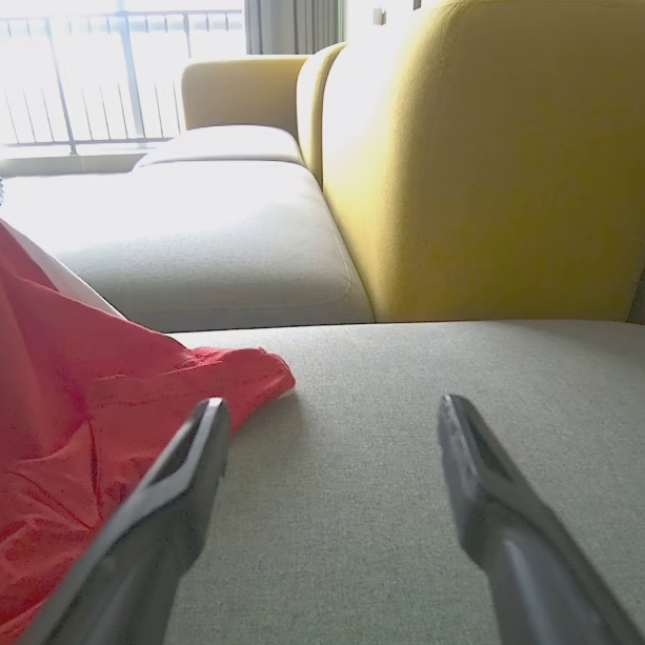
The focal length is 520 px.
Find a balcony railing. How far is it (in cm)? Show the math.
Pixel: (64, 77)
Opposite edges: (94, 15), (100, 143)
Apparent size = √((100 - 94)² + (143 - 15)²) = 128 px
True size ≈ 74.5 cm
Distance = focal length × true size / apparent size = 520 × 74.5 / 128 = 302.7 cm
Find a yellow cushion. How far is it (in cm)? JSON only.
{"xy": [504, 103], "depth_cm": 50.1}
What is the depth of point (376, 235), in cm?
64.5
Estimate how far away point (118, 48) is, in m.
3.18
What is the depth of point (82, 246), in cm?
75.8
